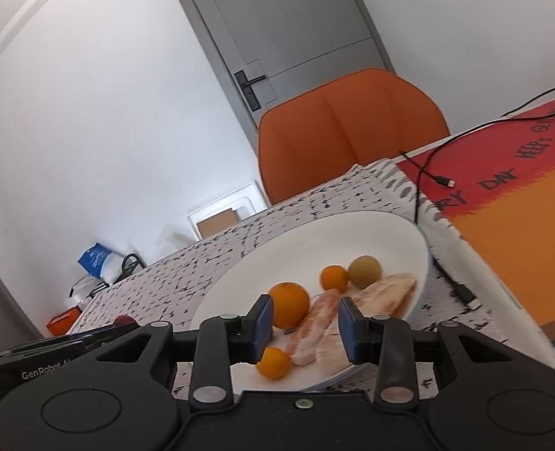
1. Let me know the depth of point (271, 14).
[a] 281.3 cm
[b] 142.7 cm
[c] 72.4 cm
b
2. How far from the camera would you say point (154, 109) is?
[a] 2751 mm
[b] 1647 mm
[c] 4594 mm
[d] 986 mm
b
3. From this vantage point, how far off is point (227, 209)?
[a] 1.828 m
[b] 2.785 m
a
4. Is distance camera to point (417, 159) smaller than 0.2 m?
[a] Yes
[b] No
b
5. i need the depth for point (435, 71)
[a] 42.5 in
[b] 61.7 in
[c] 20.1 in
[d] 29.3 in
a
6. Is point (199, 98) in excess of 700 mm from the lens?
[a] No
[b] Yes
b
